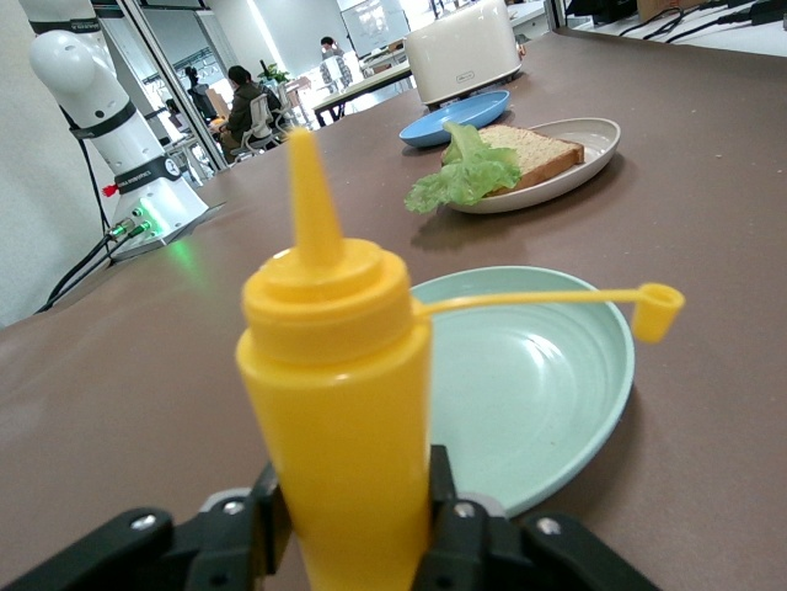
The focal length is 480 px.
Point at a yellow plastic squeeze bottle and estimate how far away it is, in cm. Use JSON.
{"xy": [335, 345], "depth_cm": 9.4}
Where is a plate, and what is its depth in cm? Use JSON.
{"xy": [531, 381], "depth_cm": 25.6}
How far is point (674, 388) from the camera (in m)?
0.224
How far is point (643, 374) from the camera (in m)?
0.238
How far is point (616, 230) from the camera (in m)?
0.360
